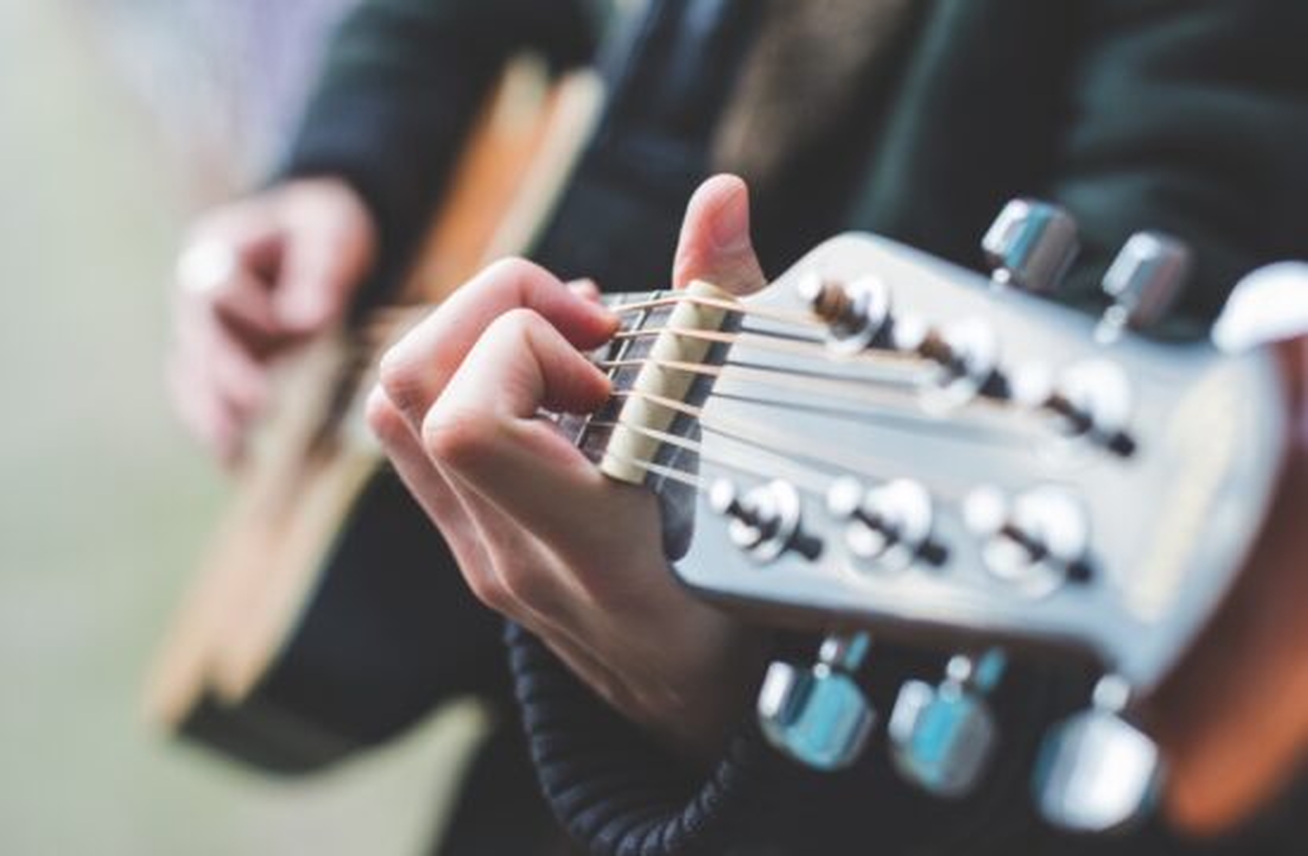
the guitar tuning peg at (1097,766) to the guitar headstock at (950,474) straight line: 5.9 centimeters.
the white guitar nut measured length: 4.5 centimeters.
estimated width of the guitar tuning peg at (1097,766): 2.2 centimeters.
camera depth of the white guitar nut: 51.6 centimeters.
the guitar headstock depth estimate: 45.3 centimeters.
